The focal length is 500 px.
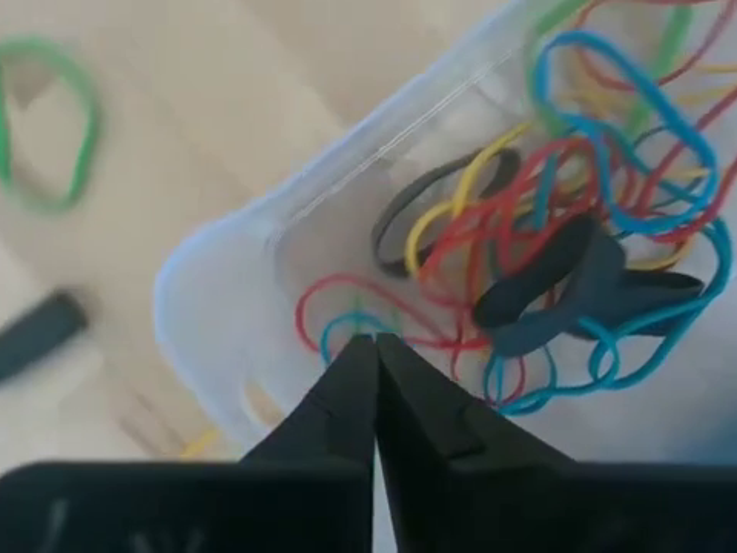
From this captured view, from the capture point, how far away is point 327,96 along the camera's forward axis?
18.9cm

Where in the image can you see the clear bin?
[220,292]

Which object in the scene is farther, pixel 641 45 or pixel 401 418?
pixel 641 45

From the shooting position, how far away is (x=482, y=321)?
17.2cm

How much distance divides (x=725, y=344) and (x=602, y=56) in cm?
12.0

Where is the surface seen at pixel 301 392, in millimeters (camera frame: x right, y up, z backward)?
(-29, -49, -211)

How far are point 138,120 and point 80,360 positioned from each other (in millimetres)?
106

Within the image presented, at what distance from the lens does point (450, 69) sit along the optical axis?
0.612 feet

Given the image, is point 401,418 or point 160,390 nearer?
point 401,418

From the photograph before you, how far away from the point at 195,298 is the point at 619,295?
6.19 inches

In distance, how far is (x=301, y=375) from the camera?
0.209 m

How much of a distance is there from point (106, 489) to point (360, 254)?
167 mm

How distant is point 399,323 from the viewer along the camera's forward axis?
0.202m

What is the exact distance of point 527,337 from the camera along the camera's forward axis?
17.1 centimetres

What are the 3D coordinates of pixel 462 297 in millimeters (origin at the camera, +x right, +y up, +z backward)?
(33, -7, -180)

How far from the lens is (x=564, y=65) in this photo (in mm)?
184

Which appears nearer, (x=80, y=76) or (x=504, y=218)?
(x=504, y=218)

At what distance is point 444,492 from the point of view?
62mm
